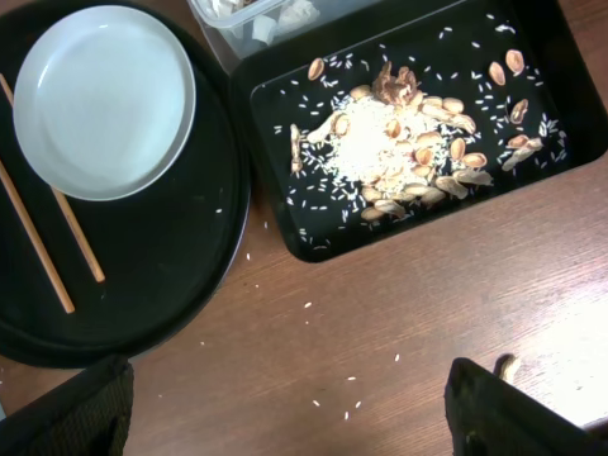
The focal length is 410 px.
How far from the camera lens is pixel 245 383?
1.260ft

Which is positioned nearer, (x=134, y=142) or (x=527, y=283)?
(x=527, y=283)

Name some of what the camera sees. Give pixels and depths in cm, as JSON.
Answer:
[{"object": "black bin tray", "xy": [575, 133], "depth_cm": 35.6}]

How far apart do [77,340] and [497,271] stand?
0.40 m

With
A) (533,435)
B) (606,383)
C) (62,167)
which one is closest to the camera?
(533,435)

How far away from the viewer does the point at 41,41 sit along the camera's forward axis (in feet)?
1.27

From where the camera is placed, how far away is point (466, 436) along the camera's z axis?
0.09m

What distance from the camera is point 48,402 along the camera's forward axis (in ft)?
0.22

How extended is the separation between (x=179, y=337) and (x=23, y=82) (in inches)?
11.62

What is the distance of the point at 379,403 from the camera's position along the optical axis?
37.3 centimetres

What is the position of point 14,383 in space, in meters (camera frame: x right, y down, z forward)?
(-0.296, 0.159, 0.405)

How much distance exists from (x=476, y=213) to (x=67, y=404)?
0.36m

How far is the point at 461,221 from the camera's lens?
1.222 feet

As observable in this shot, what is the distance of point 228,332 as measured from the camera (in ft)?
1.27

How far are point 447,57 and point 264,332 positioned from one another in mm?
303

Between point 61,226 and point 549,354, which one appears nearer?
point 549,354

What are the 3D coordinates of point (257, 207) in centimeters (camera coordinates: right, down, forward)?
(-4.4, -2.0, 38.8)

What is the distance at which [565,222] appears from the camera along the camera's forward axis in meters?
0.36
